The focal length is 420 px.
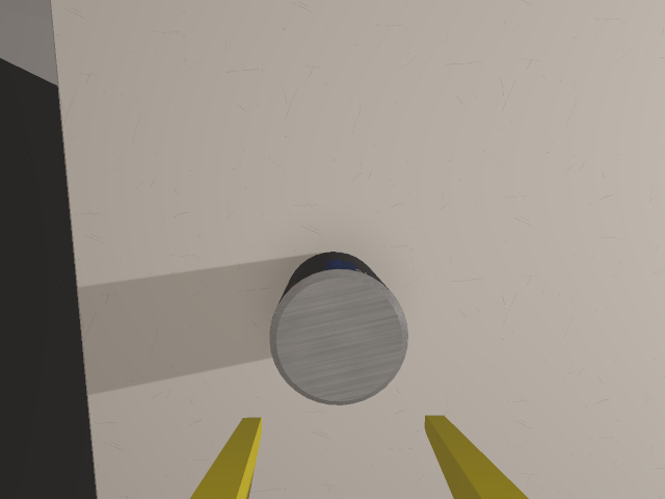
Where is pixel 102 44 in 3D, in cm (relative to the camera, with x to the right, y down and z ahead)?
(-16.9, -15.1, 30.7)

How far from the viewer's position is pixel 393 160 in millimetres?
320

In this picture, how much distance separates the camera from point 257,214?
12.64 inches

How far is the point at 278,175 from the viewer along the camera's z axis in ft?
1.046

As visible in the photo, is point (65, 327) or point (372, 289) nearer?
point (372, 289)

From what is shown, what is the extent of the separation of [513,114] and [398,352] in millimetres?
213

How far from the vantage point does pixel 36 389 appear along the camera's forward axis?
28.46 inches

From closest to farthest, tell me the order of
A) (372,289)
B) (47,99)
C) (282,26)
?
(372,289) → (282,26) → (47,99)

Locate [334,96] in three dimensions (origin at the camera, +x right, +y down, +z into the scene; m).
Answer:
(0.001, -0.115, 0.315)

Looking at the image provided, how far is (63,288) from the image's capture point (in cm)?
81.0

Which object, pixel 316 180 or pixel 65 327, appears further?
pixel 65 327

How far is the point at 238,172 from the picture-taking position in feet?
1.043

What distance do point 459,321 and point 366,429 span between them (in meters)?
0.115

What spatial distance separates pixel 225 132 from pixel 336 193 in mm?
95

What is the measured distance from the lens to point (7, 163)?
678 millimetres

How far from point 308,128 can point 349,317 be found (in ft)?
0.536

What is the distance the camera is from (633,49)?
1.044 ft
